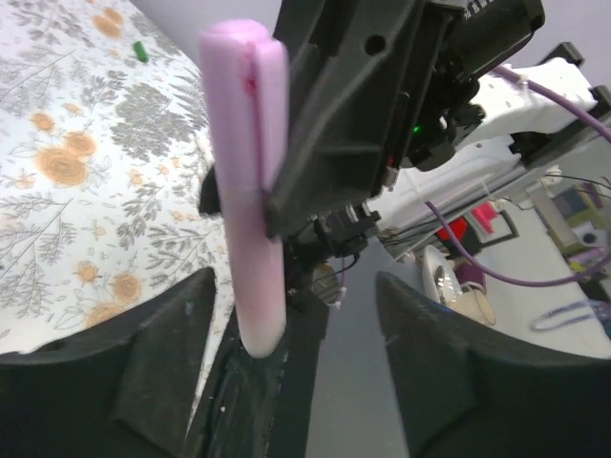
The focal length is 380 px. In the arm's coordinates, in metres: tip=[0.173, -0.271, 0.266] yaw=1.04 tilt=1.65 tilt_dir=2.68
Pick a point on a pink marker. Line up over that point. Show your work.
Pink marker: at (244, 62)
Going straight down, the gripper lands at: (68, 428)
Error right in the image ≈ -0.065 m (as if seen from straight overhead; perspective puts the point's pixel right of the landing spot)
Error up in the image ≈ -0.001 m
Image right, in the arm's axes = (cos(yaw), sin(yaw)) = (cos(1.04), sin(1.04)) = (0.506, 0.862)
Image up, in the arm's axes = (-sin(yaw), cos(yaw)) = (-0.862, 0.506)
Move = error right * image right + error up * image up = -0.065 * (0.506, 0.862) + (-0.001) * (-0.862, 0.506) = (-0.032, -0.057) m
Goal = tip + move = (0.173, -0.271) + (-0.032, -0.057) = (0.141, -0.328) m
Length of the move = sqrt((-0.032)^2 + (-0.057)^2) = 0.065 m
Already lined up (within 0.02 m)? 0.065 >= 0.02, so no
